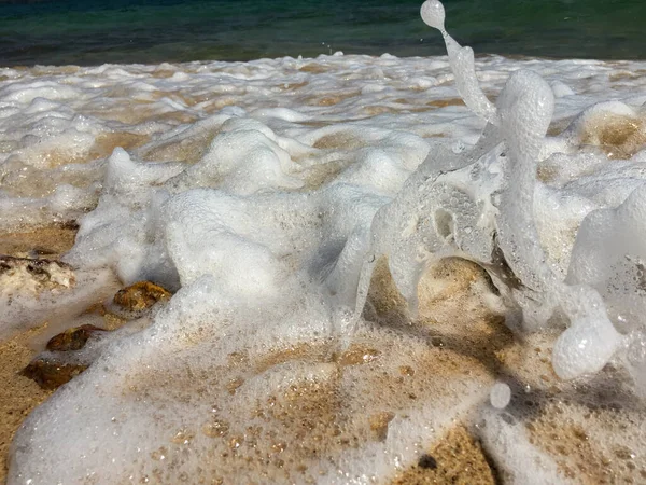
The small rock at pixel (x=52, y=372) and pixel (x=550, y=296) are 0.416 metres apart.
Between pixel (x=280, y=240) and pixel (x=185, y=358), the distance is 0.186 metres.
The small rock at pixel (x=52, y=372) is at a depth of 0.718 metres.
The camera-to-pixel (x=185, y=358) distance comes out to 0.731 metres.
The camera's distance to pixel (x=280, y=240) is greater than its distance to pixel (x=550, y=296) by 0.171 metres.
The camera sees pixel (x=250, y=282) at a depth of 0.801 metres.
